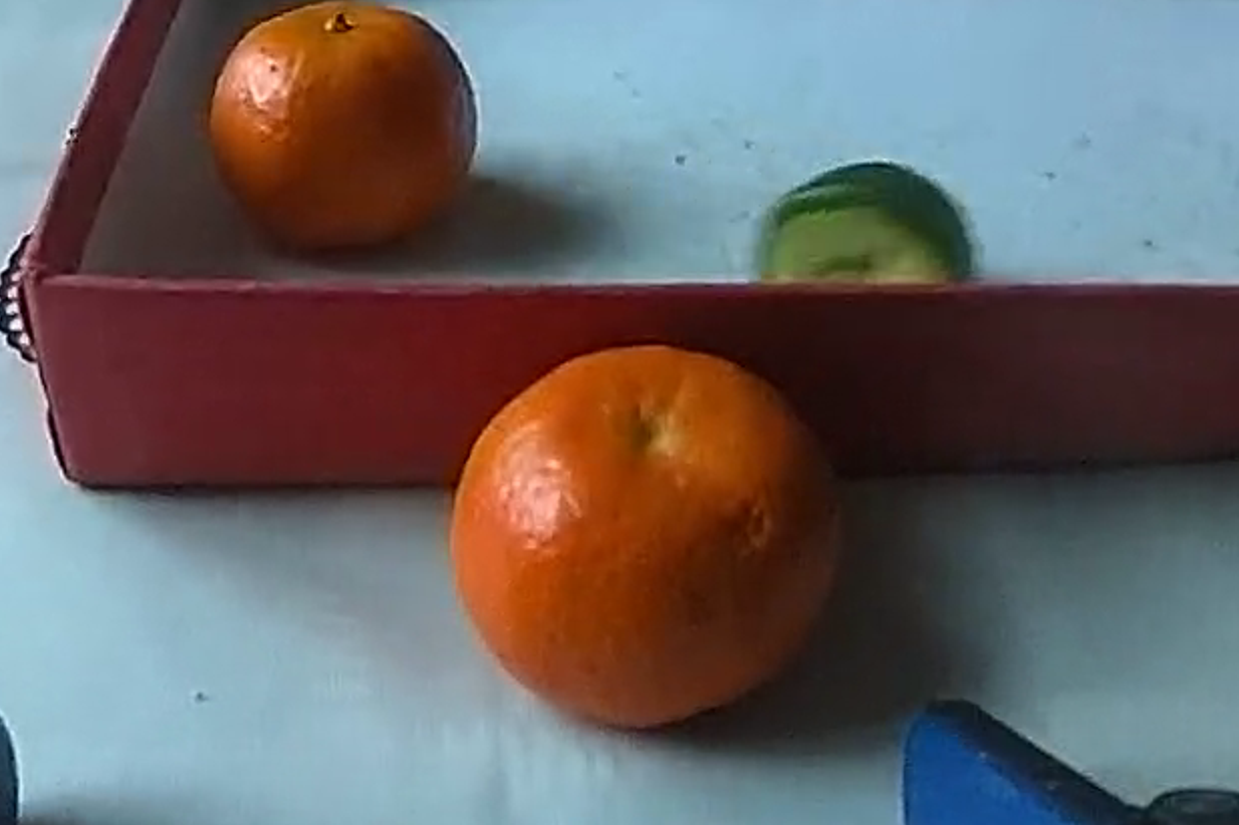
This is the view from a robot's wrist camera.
the orange located at column 643, row 526 is the destination; in depth from the camera, the red box located at column 778, row 39 goes closer
For the red box located at column 778, row 39 versus the orange located at column 643, row 526 in the camera frame, the vertical direction is up.
